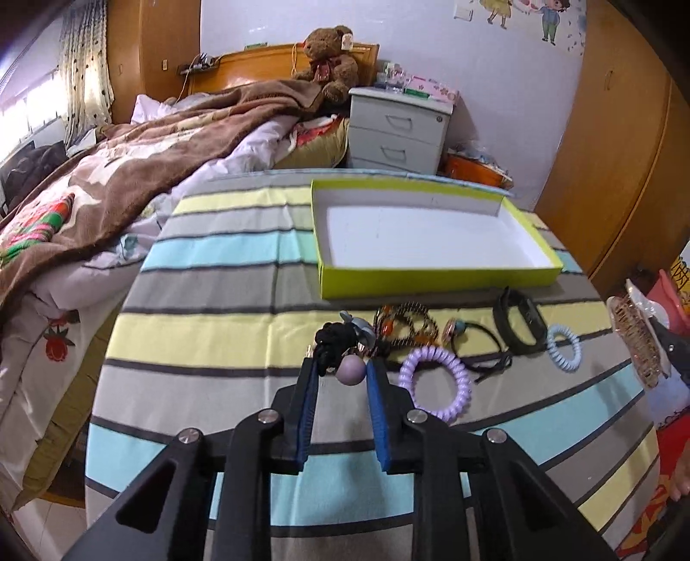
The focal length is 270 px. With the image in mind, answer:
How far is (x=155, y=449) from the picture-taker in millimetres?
120

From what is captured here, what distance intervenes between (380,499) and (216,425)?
0.360ft

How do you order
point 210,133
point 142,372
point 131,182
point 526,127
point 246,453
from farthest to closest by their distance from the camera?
point 526,127, point 210,133, point 131,182, point 142,372, point 246,453

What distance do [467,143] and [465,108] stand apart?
0.647 ft

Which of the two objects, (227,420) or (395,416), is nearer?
(395,416)

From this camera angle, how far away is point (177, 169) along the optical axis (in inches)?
19.01

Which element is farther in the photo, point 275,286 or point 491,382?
point 275,286

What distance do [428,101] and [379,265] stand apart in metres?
1.008

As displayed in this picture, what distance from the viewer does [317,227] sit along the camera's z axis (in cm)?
27.2

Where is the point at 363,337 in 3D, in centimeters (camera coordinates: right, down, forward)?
(1.1, 2.0, 13.2)

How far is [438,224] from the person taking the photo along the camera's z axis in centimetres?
29.9

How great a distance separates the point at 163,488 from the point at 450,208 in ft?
1.255

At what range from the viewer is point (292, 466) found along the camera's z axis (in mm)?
62

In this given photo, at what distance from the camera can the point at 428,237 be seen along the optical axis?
0.912ft

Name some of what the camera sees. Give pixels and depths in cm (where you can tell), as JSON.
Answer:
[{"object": "striped cloth", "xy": [216, 328], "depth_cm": 18.6}, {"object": "purple spiral hair tie", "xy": [436, 386]}, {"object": "grey nightstand", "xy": [397, 130], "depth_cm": 87.0}, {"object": "green-walled box", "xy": [436, 283], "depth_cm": 21.3}, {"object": "pale blue spiral tie", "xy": [563, 348]}, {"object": "lilac ball", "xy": [350, 371], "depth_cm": 12.2}]

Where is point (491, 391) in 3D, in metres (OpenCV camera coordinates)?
(0.113, 0.071, 0.168)

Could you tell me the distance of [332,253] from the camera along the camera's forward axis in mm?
246

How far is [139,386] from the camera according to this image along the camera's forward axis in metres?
0.146
